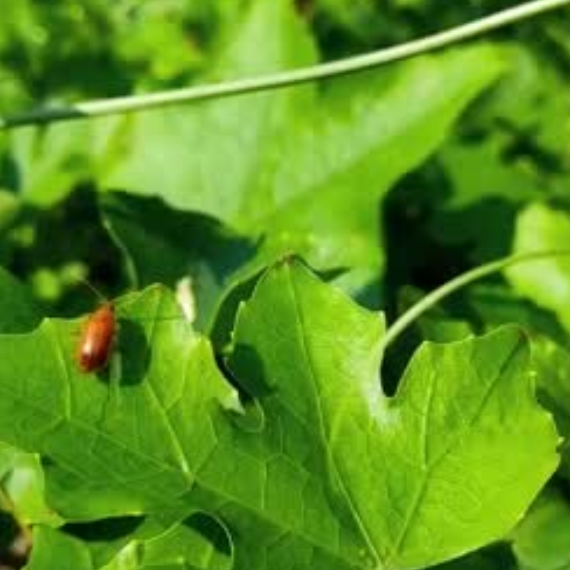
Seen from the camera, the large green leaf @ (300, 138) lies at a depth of 32 cm.
